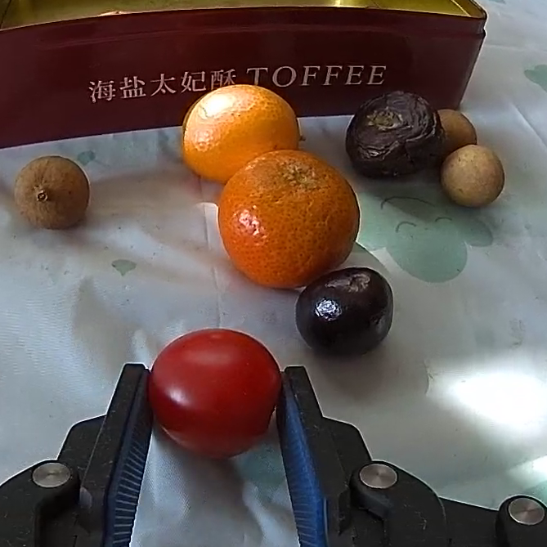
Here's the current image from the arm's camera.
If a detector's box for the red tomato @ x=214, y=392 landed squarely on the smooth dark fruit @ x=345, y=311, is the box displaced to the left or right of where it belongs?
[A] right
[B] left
A
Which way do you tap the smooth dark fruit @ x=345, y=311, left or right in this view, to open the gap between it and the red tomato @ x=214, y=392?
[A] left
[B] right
B
